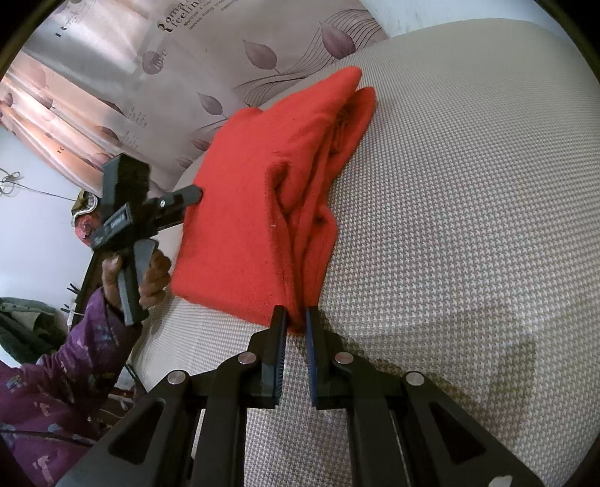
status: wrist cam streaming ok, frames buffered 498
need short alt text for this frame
A gripper's dark jaws near a folded red cloth on a textured grey cushioned surface, with a person in purple holding another device.
What depth does the camera see the garment @ (262,195) at?
0.139 meters
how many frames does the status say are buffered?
It says 498 frames are buffered.
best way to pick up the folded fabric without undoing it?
Pinch through all the layers at once and lift slowly so the folds stay together.
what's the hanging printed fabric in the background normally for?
It's a curtain, normally used to block light and give privacy.
